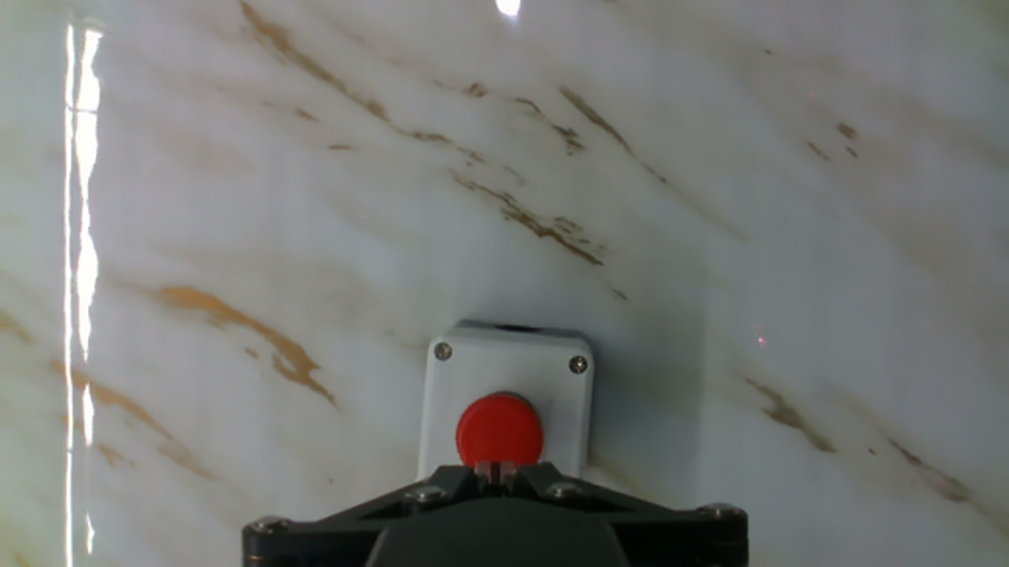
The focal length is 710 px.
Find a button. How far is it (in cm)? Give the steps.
Pixel: (498, 432)
Endpoints: (457, 429), (541, 429)
Size in the image = 541 - 457 = 84 px
Real size ≈ 3.1 cm
Distance from the camera = focal length × real size / size in the image = 710 × 3.1 / 84 = 26.2 cm
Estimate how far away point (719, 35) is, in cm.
34.5
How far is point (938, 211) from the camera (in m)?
0.34
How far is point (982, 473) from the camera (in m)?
0.34
